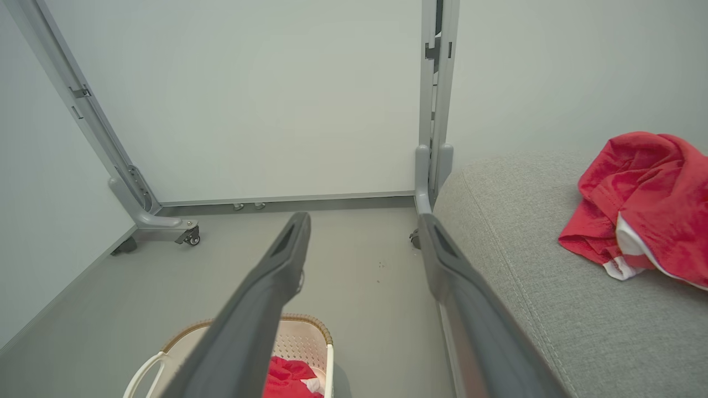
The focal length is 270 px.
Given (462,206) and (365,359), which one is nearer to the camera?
(462,206)

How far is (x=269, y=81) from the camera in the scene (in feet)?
2.38

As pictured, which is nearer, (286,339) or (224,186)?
(286,339)

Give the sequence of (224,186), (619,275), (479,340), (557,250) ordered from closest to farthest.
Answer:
(479,340), (619,275), (557,250), (224,186)

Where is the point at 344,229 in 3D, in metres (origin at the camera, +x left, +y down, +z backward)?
(0.029, 0.100, -0.879)

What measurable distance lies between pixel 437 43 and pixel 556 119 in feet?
1.27

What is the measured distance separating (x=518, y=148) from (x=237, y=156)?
845 mm

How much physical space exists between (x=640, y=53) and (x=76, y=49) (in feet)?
4.79

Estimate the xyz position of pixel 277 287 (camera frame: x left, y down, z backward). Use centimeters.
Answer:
(2.2, 2.6, -8.0)

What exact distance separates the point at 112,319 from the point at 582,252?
1002mm

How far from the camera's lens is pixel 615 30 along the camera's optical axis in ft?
1.95

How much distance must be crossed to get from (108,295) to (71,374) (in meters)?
0.23

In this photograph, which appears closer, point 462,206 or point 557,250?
point 557,250

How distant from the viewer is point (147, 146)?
861 millimetres

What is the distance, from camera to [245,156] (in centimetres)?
85.8

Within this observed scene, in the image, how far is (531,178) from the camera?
0.39 meters

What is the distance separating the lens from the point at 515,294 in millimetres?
277

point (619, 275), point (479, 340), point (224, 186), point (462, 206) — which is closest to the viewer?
point (479, 340)

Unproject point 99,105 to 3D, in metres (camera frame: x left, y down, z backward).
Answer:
(0.769, -0.283, -0.793)

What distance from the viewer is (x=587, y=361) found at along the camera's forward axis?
20.5cm

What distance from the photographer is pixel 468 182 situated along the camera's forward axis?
44.8cm

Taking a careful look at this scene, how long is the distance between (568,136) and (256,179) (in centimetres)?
94.2

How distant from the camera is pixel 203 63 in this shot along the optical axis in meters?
0.71
